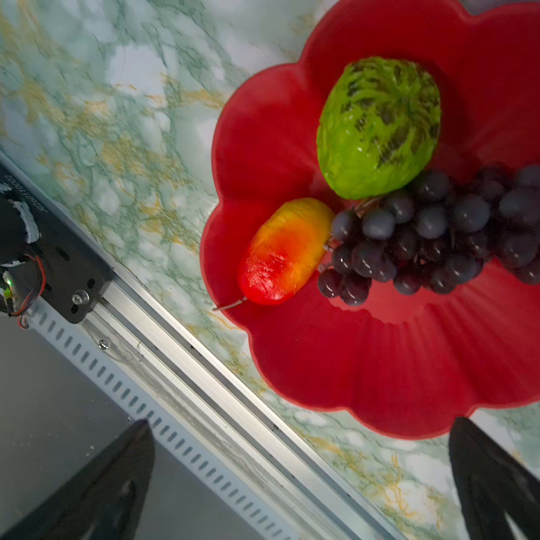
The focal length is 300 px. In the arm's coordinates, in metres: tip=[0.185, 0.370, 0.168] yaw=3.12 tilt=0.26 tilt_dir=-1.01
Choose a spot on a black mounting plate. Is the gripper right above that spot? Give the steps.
Black mounting plate: pixel (68, 275)
Where the gripper would land: (322, 282)
Error right in the image ≈ -0.232 m
Error up in the image ≈ -0.005 m (as if seen from straight overhead; perspective puts the point's pixel above the landing spot)
Image right, in the arm's axes = (cos(yaw), sin(yaw)) = (cos(3.12), sin(3.12)) = (-1.000, 0.022)
Image up, in the arm's axes = (-sin(yaw), cos(yaw)) = (-0.022, -1.000)
Move = error right * image right + error up * image up = -0.232 * (-1.000, 0.022) + (-0.005) * (-0.022, -1.000) = (0.232, 0.000) m
Target = tip + move = (0.185, 0.370) + (0.232, 0.000) = (0.417, 0.370) m
Length of the move = sqrt(0.232^2 + 0.000^2) = 0.232 m
Lined up (within 0.02 m)? 0.232 >= 0.02, so no
